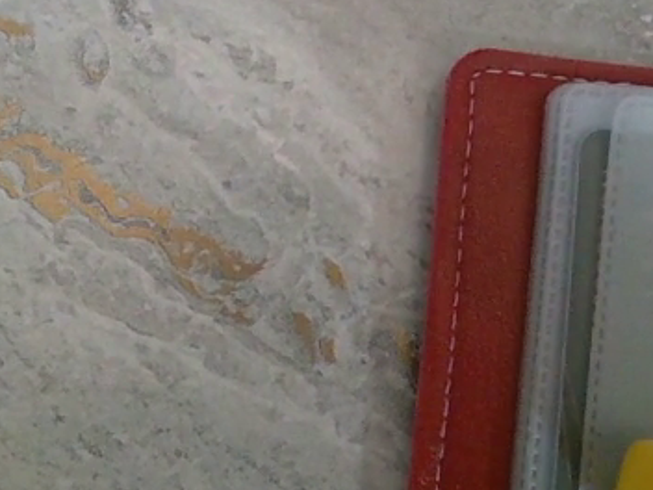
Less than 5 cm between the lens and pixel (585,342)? No
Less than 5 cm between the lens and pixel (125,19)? No
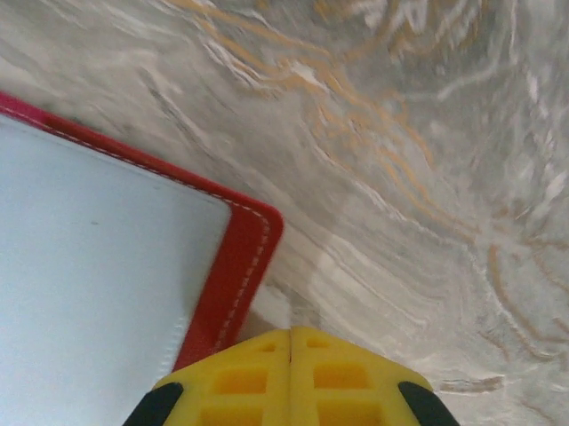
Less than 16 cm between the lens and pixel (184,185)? Yes
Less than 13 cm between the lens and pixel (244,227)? Yes
